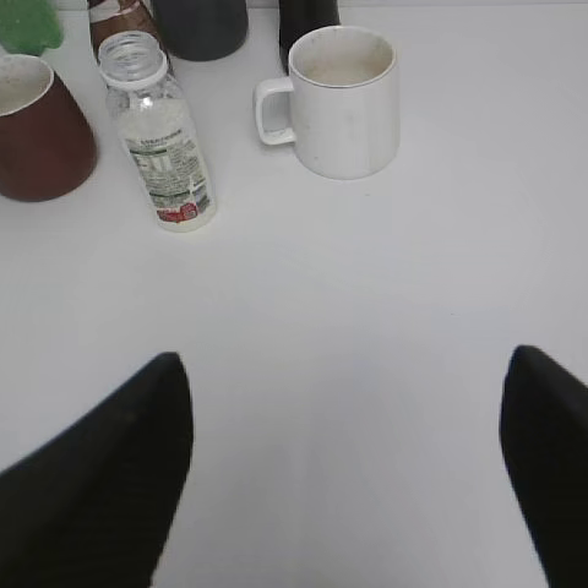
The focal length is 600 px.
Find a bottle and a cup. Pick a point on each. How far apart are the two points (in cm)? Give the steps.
Bottle: at (147, 104), depth ≈ 37.0 cm
Cup: at (354, 135), depth ≈ 45.0 cm
Gap in the image plane ≈ 12.6 cm
Depth gap = 45.0 − 37.0 = 8.0 cm
Distance = √(gap in the image plane² + depth gap²) = √(12.6² + 8.0²) = 14.9 cm
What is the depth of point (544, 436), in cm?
10.0
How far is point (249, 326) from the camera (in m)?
0.400
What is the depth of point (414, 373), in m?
0.377
